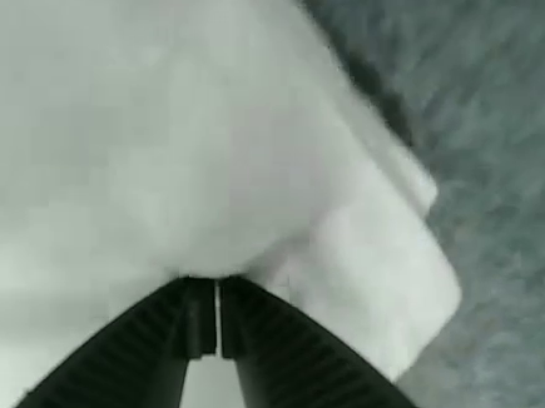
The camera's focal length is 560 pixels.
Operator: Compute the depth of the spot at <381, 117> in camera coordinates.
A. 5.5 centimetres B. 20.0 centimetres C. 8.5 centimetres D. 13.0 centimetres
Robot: D.
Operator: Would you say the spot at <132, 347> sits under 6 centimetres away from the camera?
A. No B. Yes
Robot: A.
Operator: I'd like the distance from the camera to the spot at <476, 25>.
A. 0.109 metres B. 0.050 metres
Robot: A.
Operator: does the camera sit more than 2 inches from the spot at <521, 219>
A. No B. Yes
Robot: B.
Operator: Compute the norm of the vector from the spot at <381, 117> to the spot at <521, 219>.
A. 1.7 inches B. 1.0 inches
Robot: A.
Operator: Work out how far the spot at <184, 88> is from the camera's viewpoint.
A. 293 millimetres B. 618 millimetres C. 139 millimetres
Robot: C.
